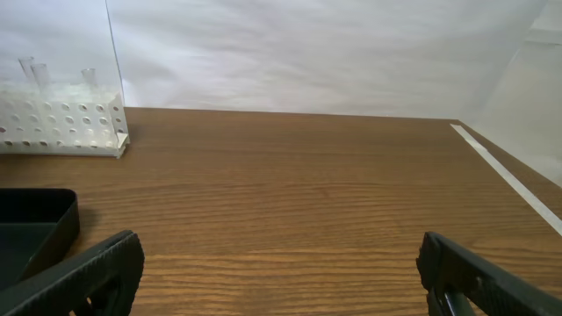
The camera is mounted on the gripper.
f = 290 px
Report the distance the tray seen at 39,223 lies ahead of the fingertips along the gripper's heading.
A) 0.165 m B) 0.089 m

A)

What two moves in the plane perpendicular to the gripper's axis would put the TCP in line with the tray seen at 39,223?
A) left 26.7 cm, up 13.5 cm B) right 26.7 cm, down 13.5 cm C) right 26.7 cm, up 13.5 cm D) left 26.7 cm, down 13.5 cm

D)

